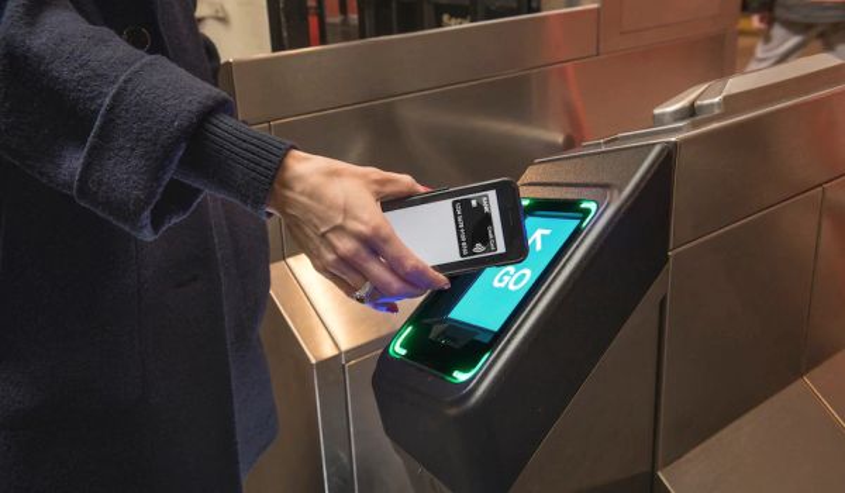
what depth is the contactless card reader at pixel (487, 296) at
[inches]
Roughly 48.0 in.
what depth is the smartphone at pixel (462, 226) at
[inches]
Roughly 42.9 in.
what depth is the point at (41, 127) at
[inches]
Roughly 40.8 in.
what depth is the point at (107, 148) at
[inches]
Roughly 40.2 in.
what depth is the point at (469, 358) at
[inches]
Roughly 45.8 in.
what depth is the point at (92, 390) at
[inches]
Roughly 45.9 in.
